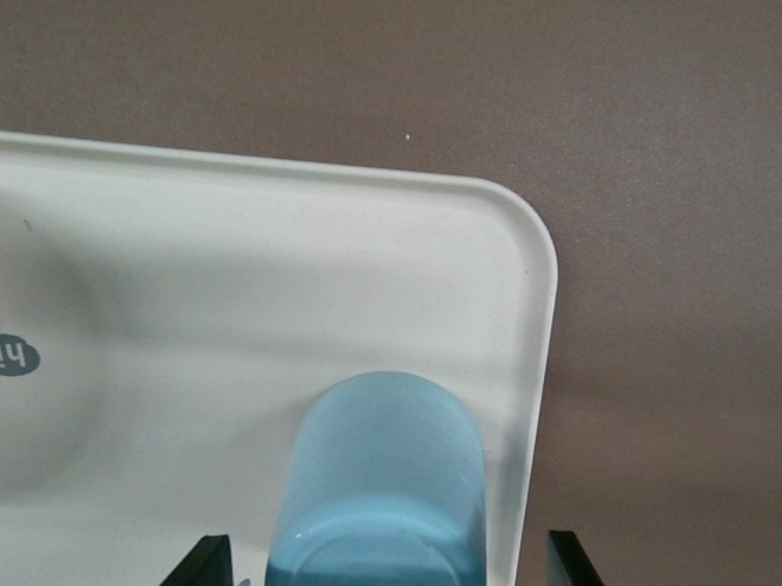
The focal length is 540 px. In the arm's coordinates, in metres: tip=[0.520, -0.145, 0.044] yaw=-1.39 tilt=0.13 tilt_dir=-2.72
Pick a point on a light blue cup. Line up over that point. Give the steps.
Light blue cup: at (381, 535)
Where the gripper would land: (392, 544)
Offset right in the picture ≈ 0.000 m
Offset up in the picture ≈ 0.026 m
Picture right, in the arm's axes = (cos(yaw), sin(yaw)) = (cos(-1.39), sin(-1.39)) = (0.180, -0.984)
Picture up, in the arm's axes = (-sin(yaw), cos(yaw)) = (0.984, 0.180)
Move = offset right × picture right + offset up × picture up = 0.000 × (0.180, -0.984) + 0.026 × (0.984, 0.180) = (0.026, 0.005) m
Goal = tip + move = (0.520, -0.145) + (0.026, 0.005) = (0.546, -0.140) m
Distance to move = √(0.026² + 0.005²) = 0.026 m
Already lined up (within 0.02 m)? 0.026 ≥ 0.02, so no
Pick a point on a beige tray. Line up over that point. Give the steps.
Beige tray: at (256, 279)
Where the gripper would land: (392, 544)
Offset right in the picture ≈ -0.048 m
Offset up in the picture ≈ 0.077 m
Picture right, in the arm's axes = (cos(yaw), sin(yaw)) = (cos(-1.39), sin(-1.39)) = (0.180, -0.984)
Picture up, in the arm's axes = (-sin(yaw), cos(yaw)) = (0.984, 0.180)
Move = offset right × picture right + offset up × picture up = -0.048 × (0.180, -0.984) + 0.077 × (0.984, 0.180) = (0.067, 0.061) m
Goal = tip + move = (0.520, -0.145) + (0.067, 0.061) = (0.587, -0.084) m
Distance to move = √(0.067² + 0.061²) = 0.091 m
Already lined up (within 0.02 m)? 0.091 ≥ 0.02, so no
